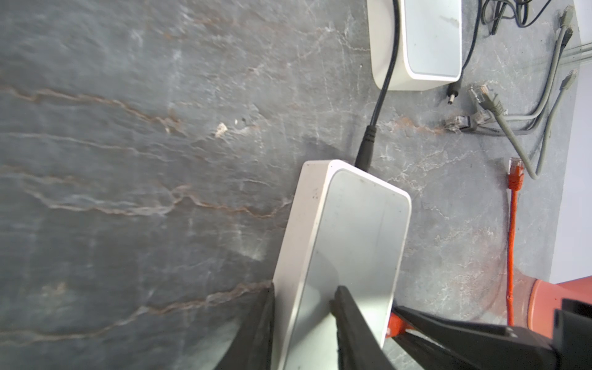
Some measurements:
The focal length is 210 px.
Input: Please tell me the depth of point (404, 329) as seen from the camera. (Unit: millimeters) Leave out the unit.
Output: 151
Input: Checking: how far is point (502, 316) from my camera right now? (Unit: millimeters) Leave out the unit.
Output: 307
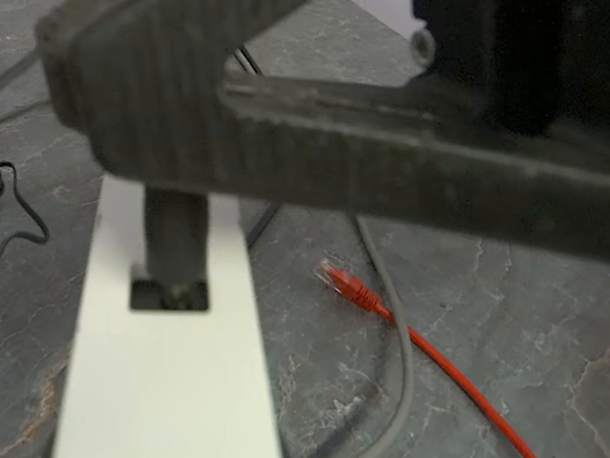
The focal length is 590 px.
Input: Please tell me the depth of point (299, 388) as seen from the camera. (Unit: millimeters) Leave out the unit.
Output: 364
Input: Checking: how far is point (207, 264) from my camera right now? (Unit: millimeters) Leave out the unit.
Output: 78
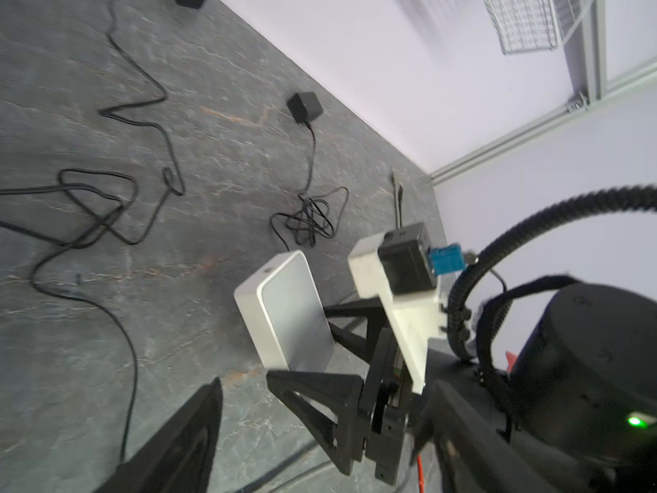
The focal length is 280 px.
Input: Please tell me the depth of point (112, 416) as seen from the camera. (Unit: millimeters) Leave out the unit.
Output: 181
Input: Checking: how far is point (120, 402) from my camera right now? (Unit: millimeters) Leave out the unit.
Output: 186
